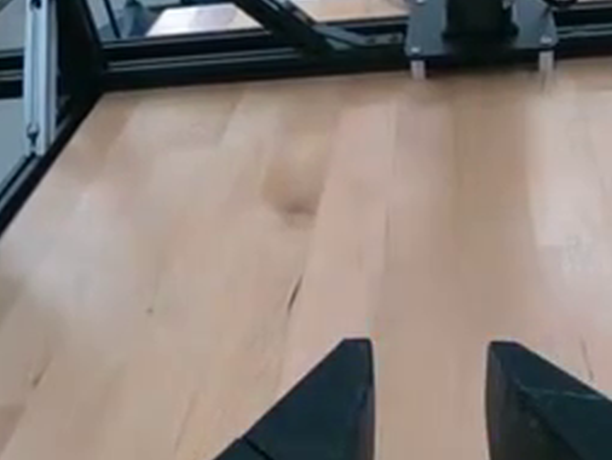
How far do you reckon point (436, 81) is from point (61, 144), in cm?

31.9

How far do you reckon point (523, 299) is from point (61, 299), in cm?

28.5

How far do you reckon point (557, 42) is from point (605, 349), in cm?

33.2

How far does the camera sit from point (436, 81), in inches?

25.7

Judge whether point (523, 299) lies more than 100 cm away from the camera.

no

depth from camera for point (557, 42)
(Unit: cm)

64.0

